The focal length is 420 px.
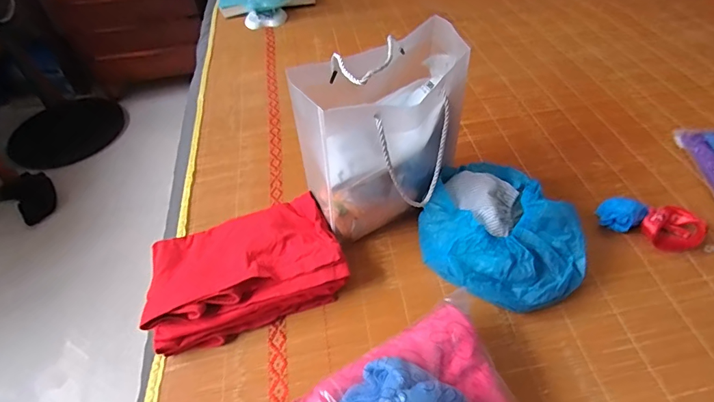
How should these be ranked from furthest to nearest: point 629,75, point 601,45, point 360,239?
1. point 601,45
2. point 629,75
3. point 360,239

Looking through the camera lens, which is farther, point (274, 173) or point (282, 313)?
point (274, 173)

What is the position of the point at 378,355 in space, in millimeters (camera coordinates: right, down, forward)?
(21, 152, 414)

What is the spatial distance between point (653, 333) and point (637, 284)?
0.063m

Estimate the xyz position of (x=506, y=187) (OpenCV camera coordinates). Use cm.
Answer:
(19.9, -1.8, 56.5)

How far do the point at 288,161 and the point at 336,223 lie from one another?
0.755 feet

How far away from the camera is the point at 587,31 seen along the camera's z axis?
997mm

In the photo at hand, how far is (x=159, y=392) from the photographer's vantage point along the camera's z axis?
0.491m

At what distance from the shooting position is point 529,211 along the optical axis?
0.523 m

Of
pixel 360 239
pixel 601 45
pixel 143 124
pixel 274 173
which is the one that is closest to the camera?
pixel 360 239

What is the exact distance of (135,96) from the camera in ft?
5.706

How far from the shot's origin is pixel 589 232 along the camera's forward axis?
0.593 meters

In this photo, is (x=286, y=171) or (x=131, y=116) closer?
(x=286, y=171)

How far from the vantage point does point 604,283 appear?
0.531 m

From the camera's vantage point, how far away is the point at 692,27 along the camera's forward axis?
973 mm

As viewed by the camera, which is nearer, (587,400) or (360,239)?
(587,400)

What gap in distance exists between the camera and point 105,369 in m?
1.955

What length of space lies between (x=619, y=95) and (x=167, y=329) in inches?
34.14

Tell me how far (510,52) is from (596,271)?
581 millimetres

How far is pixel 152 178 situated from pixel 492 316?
145.2 centimetres

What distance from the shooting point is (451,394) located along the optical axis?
0.373m

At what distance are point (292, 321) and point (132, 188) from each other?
1.257 m

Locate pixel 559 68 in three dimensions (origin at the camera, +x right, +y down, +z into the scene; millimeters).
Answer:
(424, -277, 885)
